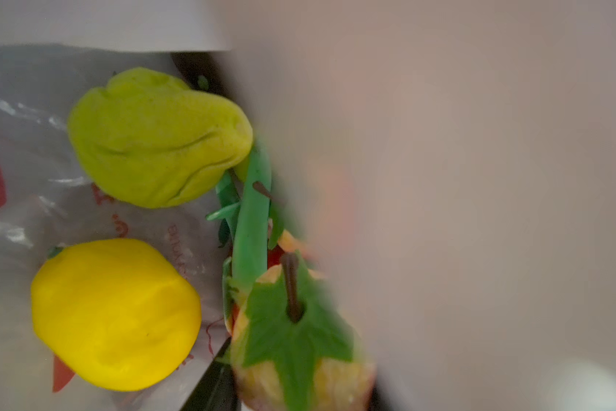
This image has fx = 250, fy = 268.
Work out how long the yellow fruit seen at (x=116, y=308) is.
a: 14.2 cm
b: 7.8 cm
b
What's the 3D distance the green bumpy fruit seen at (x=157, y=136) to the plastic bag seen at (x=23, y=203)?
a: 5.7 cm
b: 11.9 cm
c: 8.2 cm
c
